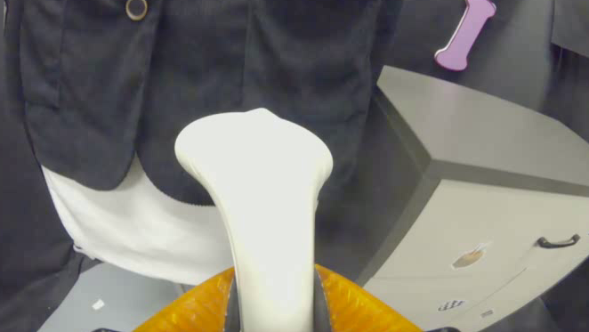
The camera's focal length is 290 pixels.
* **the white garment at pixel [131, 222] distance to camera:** 27.9 cm
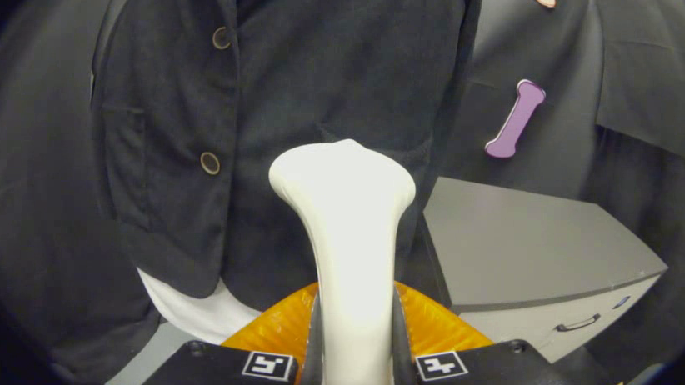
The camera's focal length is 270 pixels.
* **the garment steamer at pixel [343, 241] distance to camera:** 12.5 cm
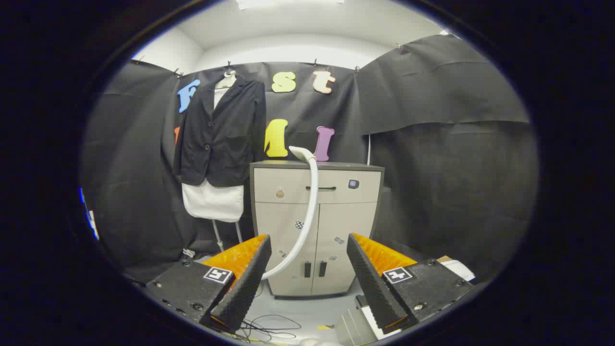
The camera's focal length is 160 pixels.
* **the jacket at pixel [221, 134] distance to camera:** 56.9 cm
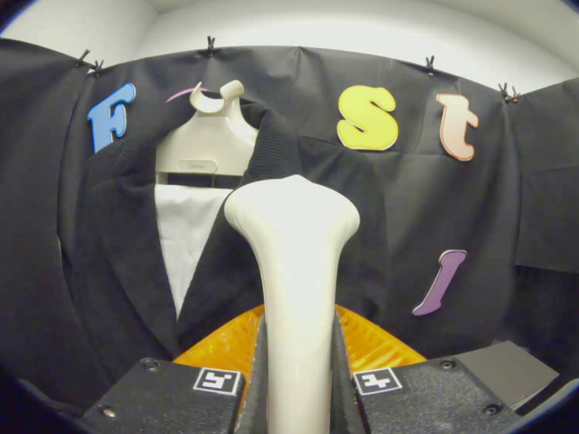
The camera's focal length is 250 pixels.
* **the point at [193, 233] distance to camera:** 23.4 cm
